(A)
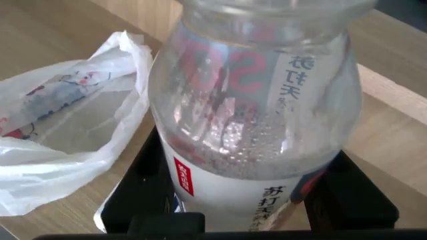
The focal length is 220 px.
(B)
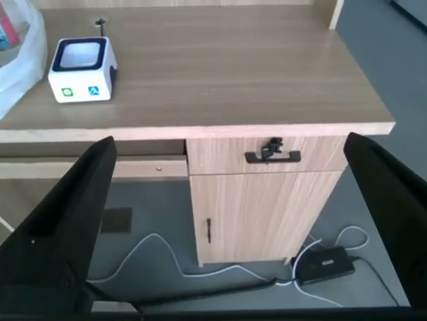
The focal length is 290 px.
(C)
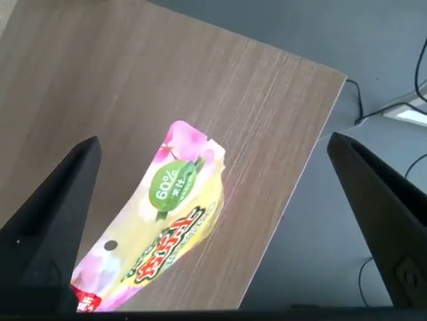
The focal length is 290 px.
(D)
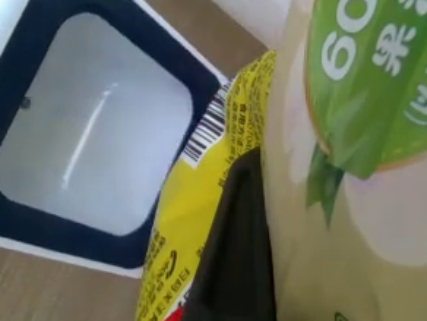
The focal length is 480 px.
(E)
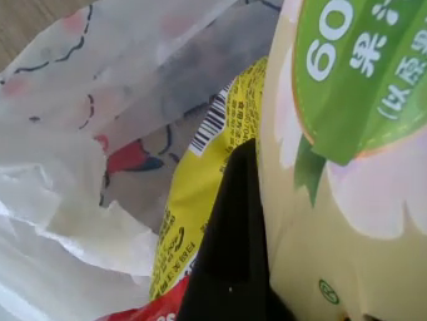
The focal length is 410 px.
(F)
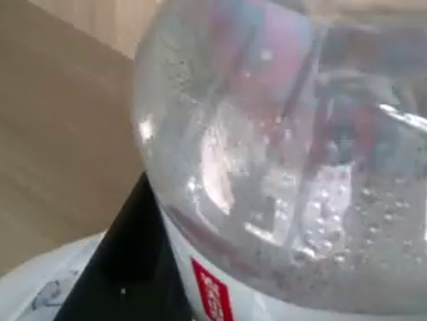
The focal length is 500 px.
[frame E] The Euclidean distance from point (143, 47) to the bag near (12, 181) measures 3.5 in.
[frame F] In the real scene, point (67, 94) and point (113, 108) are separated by 1.9 in, point to point.
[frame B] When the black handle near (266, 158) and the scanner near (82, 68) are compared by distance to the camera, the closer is the scanner.
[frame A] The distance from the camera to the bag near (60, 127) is 14.4 in.
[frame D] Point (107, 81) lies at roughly 6.3 in from the camera.
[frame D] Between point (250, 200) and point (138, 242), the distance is 4.0 in.
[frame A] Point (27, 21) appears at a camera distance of 19.6 in.
